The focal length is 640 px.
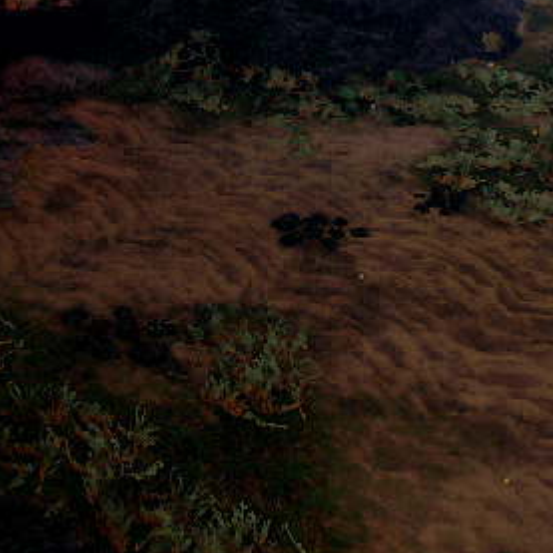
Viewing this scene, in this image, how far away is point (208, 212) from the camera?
6.18m

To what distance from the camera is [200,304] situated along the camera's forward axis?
4864 millimetres

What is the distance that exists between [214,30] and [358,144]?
3128 millimetres

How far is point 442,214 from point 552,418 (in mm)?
2675

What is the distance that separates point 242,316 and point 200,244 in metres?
1.13

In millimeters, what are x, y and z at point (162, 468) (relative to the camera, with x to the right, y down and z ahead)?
(-635, 1016, 3507)

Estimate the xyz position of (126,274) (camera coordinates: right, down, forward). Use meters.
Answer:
(-1.22, -0.02, 5.04)

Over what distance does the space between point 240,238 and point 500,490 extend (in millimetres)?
2865

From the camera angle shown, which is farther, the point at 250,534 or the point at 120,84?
the point at 120,84

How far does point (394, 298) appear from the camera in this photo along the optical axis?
526cm

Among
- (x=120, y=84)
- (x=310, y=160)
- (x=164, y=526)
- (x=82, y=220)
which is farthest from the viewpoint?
(x=120, y=84)

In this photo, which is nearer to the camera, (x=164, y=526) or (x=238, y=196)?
(x=164, y=526)

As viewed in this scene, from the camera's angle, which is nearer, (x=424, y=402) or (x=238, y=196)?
(x=424, y=402)

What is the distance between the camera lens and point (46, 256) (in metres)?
5.05

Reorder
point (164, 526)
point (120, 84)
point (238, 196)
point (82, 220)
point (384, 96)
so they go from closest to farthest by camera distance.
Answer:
point (164, 526), point (82, 220), point (238, 196), point (120, 84), point (384, 96)

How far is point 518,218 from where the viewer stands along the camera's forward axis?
21.8 feet

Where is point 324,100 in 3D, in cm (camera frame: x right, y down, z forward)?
(62, -251, 913)

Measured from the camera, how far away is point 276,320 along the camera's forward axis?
4839mm

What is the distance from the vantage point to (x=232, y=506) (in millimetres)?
3330

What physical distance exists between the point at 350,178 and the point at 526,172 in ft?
6.49

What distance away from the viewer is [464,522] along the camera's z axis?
3.59 m

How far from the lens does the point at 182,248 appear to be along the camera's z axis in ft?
18.1

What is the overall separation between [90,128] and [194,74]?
2.19m
